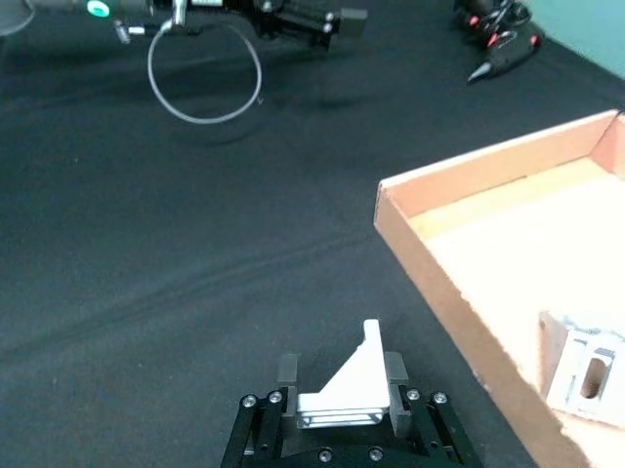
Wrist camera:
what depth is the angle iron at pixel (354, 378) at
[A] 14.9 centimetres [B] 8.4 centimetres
A
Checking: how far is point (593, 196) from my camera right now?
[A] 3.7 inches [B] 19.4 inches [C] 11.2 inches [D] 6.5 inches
C
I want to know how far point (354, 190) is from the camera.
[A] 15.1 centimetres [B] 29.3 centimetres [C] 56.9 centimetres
B
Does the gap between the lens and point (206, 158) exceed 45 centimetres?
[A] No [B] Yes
A
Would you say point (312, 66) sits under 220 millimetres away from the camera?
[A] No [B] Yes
A
